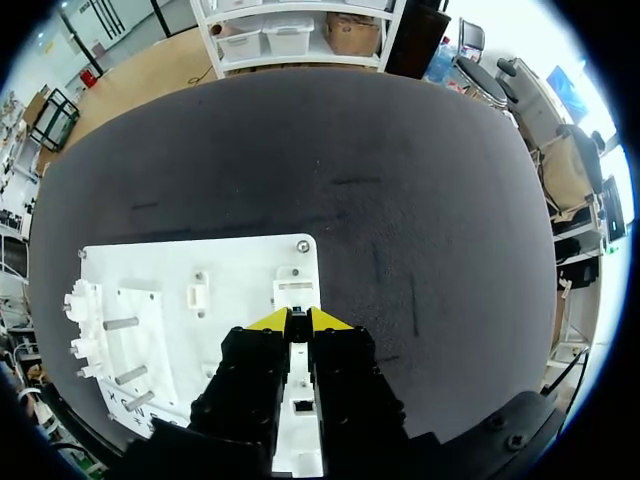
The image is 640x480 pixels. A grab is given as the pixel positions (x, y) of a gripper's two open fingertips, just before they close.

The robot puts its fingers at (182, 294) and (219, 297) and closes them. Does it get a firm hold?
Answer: Yes

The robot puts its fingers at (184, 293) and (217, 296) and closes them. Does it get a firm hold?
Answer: Yes

